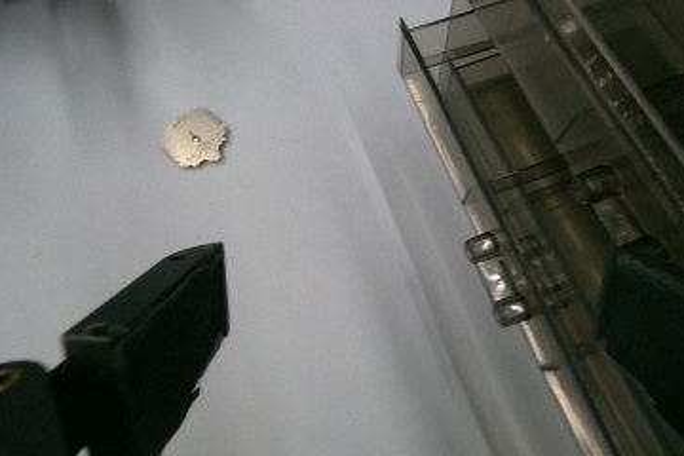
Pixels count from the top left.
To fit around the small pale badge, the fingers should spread 37 mm.
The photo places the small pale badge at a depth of 240 mm.
